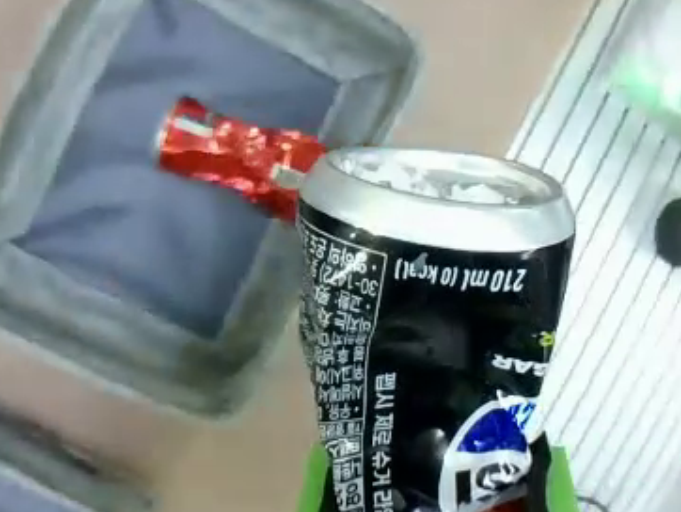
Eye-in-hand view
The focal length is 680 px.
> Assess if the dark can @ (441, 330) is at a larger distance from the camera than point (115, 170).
No.
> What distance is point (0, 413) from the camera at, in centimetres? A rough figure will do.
46 cm.
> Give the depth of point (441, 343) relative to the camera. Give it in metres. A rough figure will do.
0.11 m.
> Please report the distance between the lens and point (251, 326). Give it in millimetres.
487 mm.
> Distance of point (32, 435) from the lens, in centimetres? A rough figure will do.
45 cm.
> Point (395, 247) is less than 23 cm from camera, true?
Yes.
